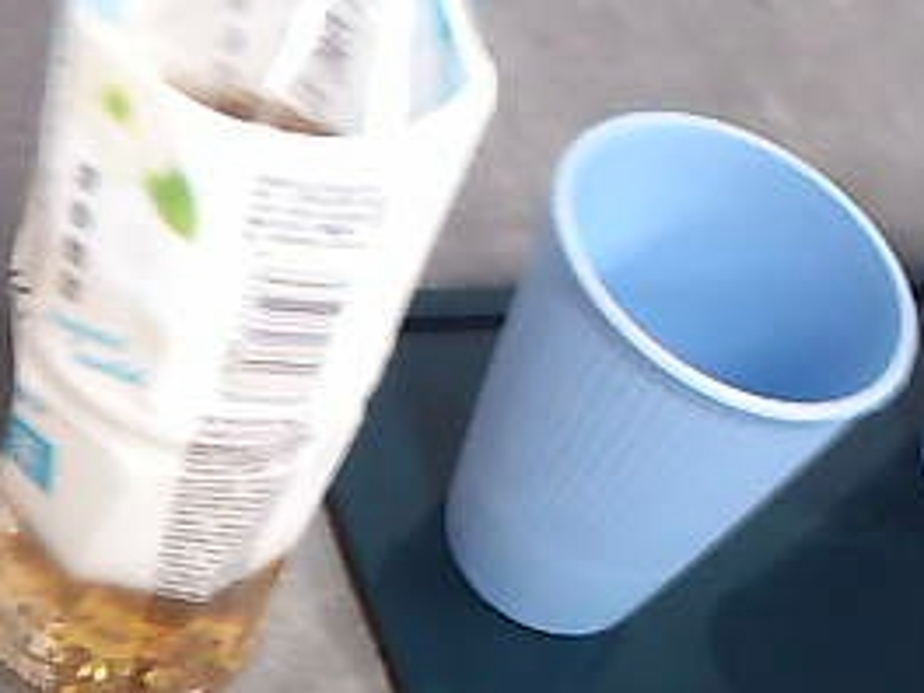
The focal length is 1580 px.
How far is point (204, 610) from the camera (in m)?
0.309
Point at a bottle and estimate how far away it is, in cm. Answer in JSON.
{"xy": [271, 71], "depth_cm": 21.9}
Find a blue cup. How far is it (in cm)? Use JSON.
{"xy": [708, 313], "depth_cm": 37.8}
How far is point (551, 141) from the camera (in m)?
0.498
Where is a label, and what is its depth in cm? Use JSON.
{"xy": [218, 271], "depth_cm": 22.9}
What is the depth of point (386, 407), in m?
0.411
